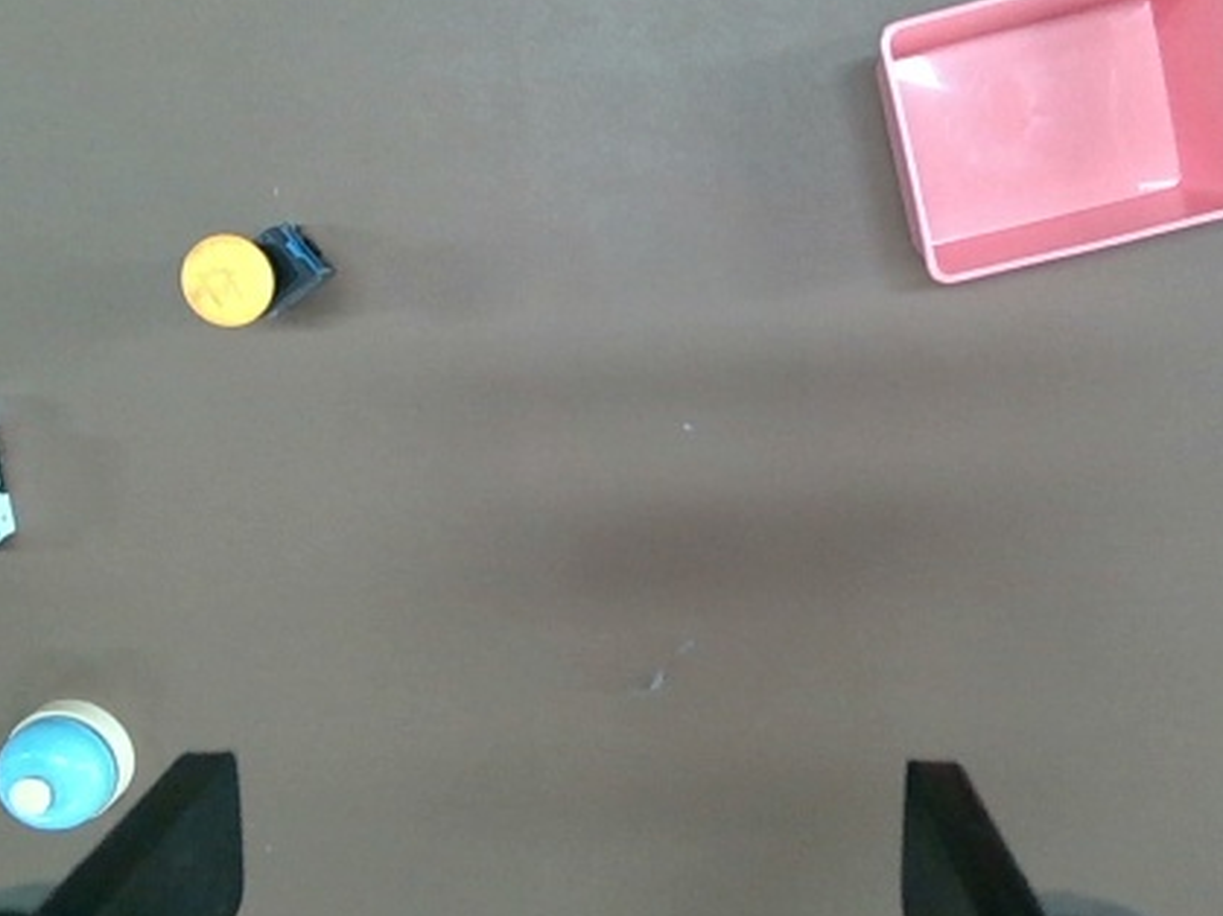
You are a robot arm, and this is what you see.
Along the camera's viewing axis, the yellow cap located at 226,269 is 19 inches out.
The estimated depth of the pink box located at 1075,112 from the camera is 21 inches.
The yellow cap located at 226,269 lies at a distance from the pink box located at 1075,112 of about 15 inches.
